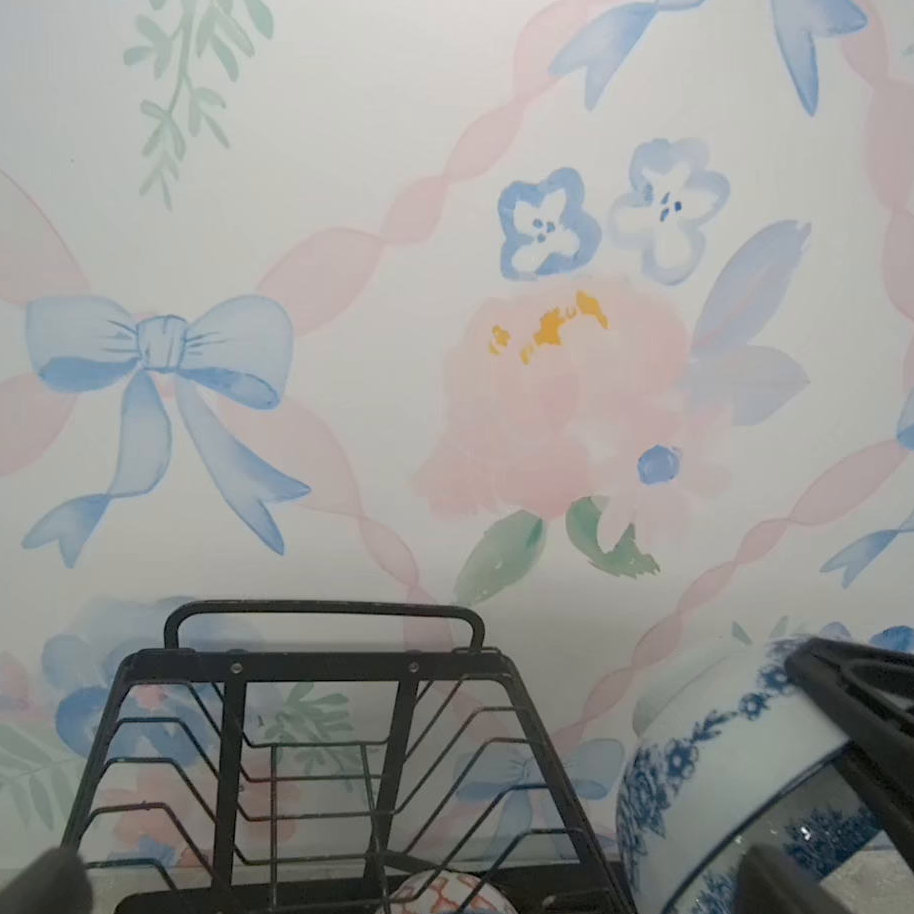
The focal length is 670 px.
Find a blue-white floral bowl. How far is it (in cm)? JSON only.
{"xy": [730, 778], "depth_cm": 17.3}
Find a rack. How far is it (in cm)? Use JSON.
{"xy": [397, 766], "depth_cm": 40.0}
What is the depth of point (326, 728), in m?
0.502
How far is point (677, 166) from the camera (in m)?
0.382
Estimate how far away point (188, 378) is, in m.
0.389
